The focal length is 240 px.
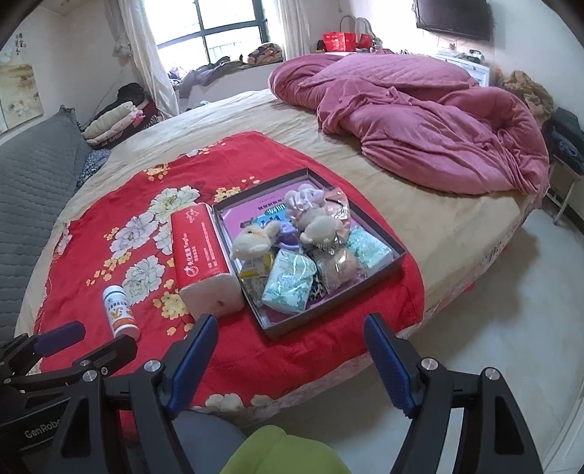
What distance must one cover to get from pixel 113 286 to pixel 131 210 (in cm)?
33.6

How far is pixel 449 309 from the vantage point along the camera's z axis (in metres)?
0.72

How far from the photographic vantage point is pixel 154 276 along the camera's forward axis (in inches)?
15.01

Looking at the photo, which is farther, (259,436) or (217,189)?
(217,189)

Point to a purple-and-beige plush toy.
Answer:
(310,211)

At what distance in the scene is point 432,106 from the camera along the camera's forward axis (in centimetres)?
47.2

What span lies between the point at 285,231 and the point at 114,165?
126.6 cm

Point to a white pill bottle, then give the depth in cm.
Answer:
[118,312], 29.5 cm

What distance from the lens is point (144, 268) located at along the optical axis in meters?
0.40

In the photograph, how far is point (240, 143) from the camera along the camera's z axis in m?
0.74

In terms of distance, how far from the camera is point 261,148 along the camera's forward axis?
0.70 meters

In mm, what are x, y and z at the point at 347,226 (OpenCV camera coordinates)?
(80, -16, 339)

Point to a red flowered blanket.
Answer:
[81, 288]

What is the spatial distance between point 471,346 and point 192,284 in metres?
0.89

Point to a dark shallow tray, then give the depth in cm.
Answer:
(397, 253), 32.6 cm

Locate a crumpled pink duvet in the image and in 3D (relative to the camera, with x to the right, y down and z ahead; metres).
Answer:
(418,122), at (0.295, -0.275, 0.455)

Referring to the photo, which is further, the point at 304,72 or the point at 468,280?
the point at 304,72

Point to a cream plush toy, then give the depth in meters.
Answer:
(252,239), 0.285 meters

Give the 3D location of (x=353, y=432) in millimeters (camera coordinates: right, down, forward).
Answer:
(177, 554, 492)

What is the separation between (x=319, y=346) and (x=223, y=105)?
163.4cm

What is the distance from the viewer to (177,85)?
216.8cm

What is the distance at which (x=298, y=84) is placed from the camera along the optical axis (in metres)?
0.92

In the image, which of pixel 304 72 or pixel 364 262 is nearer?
pixel 364 262
